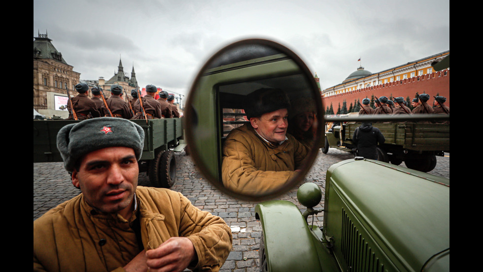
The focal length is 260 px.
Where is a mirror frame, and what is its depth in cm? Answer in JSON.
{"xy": [192, 115], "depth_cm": 32.7}
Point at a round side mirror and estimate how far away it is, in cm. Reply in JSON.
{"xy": [231, 117], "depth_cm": 33.7}
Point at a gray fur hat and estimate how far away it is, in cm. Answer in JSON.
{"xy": [97, 137], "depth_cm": 61.8}
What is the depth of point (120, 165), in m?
0.643
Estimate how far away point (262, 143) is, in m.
0.320
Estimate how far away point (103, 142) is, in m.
0.619
